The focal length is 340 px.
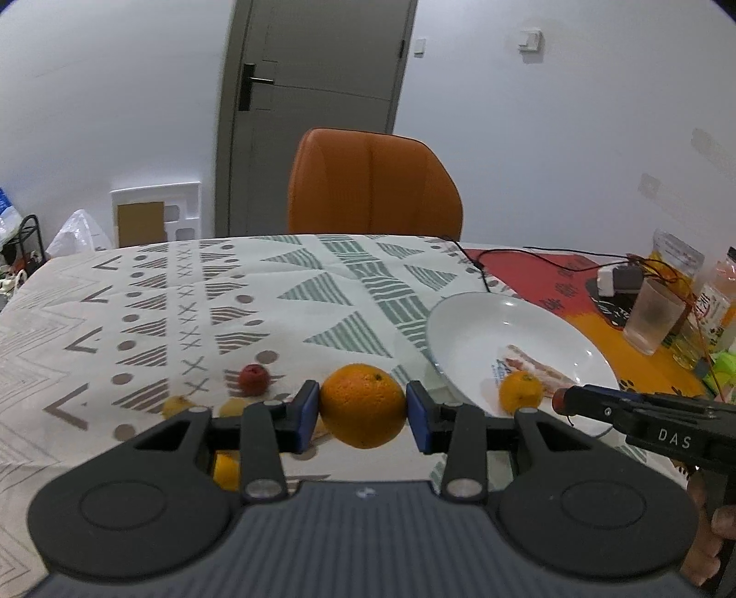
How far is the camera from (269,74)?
126.0 cm

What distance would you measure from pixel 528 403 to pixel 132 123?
5.669ft

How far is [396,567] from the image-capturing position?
1.59 inches

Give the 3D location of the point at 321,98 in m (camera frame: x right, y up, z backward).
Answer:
(-0.208, 1.009, -1.423)

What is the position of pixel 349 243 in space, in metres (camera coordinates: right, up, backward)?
(-0.024, 0.098, -0.520)

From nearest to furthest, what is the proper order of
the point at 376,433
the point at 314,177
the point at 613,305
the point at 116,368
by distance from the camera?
the point at 376,433 → the point at 116,368 → the point at 613,305 → the point at 314,177

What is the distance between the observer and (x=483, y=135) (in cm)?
110.2

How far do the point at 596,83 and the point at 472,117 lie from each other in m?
0.560

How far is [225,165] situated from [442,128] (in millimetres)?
1003

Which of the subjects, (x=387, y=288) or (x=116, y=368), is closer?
(x=116, y=368)

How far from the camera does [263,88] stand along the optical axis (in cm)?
129.0

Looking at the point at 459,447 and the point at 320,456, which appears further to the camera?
the point at 320,456

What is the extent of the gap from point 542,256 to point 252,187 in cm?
135.8

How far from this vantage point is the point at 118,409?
197 millimetres

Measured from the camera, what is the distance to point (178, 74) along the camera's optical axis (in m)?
1.089

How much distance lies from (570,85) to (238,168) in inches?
55.91

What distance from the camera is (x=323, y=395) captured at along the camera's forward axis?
138mm

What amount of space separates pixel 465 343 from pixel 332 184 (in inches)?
20.55

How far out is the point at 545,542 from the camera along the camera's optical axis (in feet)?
0.134

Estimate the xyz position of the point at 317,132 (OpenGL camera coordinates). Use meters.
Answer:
(-0.107, 0.393, -0.696)

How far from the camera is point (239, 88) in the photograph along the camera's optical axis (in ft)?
4.086

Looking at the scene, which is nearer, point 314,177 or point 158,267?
point 158,267

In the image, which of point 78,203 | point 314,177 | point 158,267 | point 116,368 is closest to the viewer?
point 116,368
